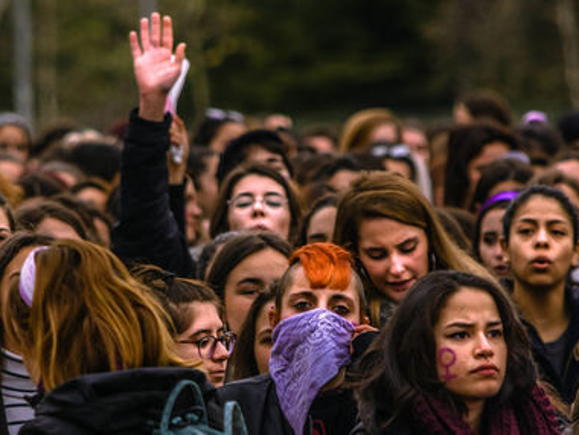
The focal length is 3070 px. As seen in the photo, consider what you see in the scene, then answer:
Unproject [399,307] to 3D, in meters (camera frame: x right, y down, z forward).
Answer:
(0.34, 0.28, 9.44)

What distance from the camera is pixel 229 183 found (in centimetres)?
1516

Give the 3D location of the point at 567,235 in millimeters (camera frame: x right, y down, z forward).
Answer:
(1240, 82, 13720)

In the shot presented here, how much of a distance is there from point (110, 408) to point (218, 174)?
9.56 m

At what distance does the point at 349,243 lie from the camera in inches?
480

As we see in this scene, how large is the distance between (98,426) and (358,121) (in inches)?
618

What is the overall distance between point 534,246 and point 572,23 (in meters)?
66.2

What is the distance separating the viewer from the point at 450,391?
29.9 ft

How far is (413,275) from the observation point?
11869mm

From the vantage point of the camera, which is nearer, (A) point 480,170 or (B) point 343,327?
(B) point 343,327

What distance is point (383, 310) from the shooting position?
38.3ft

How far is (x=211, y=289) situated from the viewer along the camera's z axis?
11475mm

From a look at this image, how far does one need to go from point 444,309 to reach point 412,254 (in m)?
2.69

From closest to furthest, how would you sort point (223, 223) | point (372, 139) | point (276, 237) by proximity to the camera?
point (276, 237)
point (223, 223)
point (372, 139)

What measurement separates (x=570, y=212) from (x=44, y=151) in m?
12.5

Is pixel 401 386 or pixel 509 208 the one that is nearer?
pixel 401 386

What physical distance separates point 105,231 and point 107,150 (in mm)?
5123

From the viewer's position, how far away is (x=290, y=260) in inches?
434

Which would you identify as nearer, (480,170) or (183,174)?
(183,174)

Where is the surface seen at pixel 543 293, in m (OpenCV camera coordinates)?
(1.11, 0.33, 13.50)

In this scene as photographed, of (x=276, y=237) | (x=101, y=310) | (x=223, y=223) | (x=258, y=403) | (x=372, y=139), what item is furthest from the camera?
(x=372, y=139)

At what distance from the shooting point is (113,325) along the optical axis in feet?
27.0

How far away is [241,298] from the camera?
487 inches
